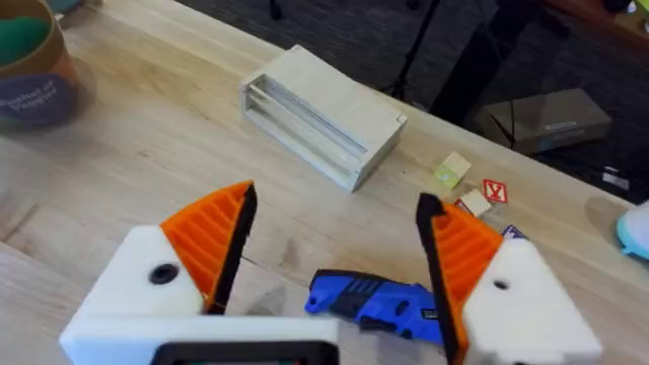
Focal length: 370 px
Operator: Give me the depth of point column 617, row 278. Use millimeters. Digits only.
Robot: 456
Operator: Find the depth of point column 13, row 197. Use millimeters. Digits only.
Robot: 383
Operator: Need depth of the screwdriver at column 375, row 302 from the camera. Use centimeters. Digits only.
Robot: 34.5
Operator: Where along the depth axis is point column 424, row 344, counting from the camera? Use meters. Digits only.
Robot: 0.374
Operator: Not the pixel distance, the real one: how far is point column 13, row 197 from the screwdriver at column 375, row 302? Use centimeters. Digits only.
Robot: 38.4
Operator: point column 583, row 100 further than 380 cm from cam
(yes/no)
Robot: no
